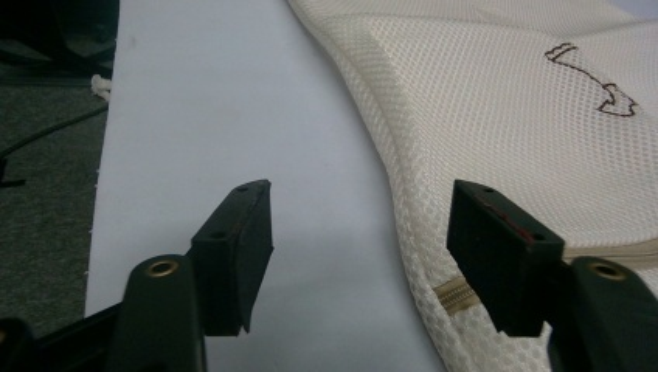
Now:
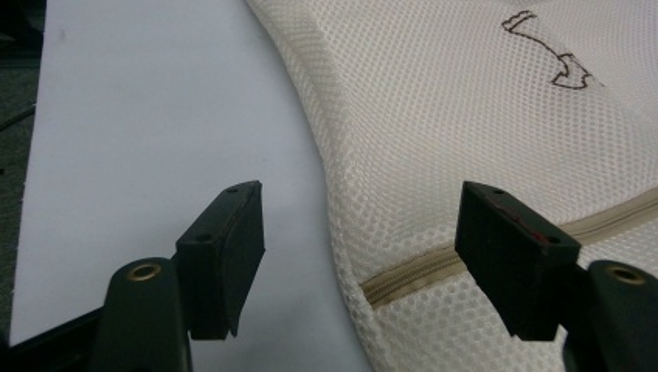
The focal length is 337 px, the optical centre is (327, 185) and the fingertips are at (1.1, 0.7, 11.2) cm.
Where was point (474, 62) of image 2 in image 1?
[521, 87]
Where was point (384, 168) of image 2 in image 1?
[446, 178]
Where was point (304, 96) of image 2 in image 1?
[364, 107]
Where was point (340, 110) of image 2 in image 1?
[406, 119]
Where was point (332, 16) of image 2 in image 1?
[390, 36]
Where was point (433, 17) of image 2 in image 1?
[482, 43]
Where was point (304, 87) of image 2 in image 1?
[365, 98]
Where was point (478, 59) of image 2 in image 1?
[525, 84]
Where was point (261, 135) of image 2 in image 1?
[323, 142]
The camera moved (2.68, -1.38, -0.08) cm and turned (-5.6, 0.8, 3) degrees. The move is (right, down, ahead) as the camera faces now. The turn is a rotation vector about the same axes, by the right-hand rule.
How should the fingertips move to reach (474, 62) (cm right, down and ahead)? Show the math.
Same point in image 1: (521, 87)
Lens distortion: small
Without the rotation = (521, 87) rotated by (5.6, -0.8, -3) degrees = (515, 41)
Parallax in x = 515 - 474 = 41 px
Pixels from centre = 515 - 327 = 188 px
Depth = (focal length × move right - pixels from centre × move ahead) / parallax = (337 × 2.68 - 188 × (-0.08)) / 41 = (903.16 - (-15.04)) / 41 = 918.2 / 41 = 22.4 cm
Right of the camera = (x - centre x) × depth / focal length = (474 - 327) × 22.4 / 337 = 9.8 cm
Down from the camera = (y - centre y) × depth / focal length = (62 - 185) × 22.4 / 337 = -8.2 cm
From the fingertips = (right, down, depth) - fingertips = (9.8, -8.2, 22.4) - (1.1, 0.7, 11.2) = (8.7, -8.9, 11.2) cm
Between the fingers? no
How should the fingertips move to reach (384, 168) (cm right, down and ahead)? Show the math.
Same point in image 1: (446, 178)
Lens distortion: small
Without the rotation = (446, 178) rotated by (5.6, -0.8, -3) degrees = (440, 139)
Parallax in x = 440 - 384 = 56 px
Pixels from centre = 440 - 327 = 113 px
Depth = (focal length × move right - pixels from centre × move ahead) / parallax = (337 × 2.68 - 113 × (-0.08)) / 56 = (903.16 - (-9.04)) / 56 = 912.2 / 56 = 16.3 cm
Right of the camera = (x - centre x) × depth / focal length = (384 - 327) × 16.3 / 337 = 2.8 cm
Down from the camera = (y - centre y) × depth / focal length = (168 - 185) × 16.3 / 337 = -0.8 cm
From the fingertips = (right, down, depth) - fingertips = (2.8, -0.8, 16.3) - (1.1, 0.7, 11.2) = (1.7, -1.5, 5.1) cm
Between the fingers? no
